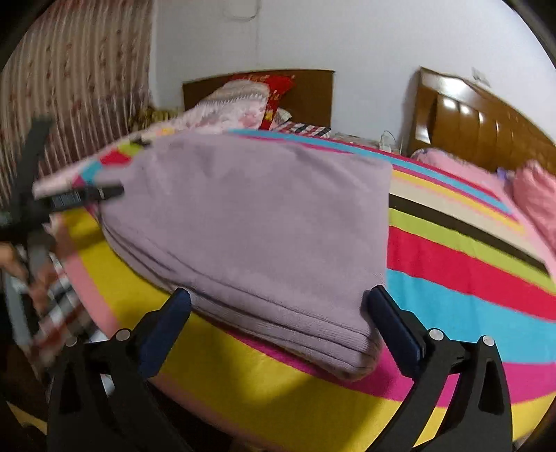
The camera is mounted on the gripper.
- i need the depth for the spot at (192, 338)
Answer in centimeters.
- 11.6 cm from the camera.
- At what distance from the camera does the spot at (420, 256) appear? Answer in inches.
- Estimated at 6.9 in.
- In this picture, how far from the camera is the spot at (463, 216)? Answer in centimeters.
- Close to 23.6 cm.
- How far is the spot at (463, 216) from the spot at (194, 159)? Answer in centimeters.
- Around 37.5 cm, point to point.
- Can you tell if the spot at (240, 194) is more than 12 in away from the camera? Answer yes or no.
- no
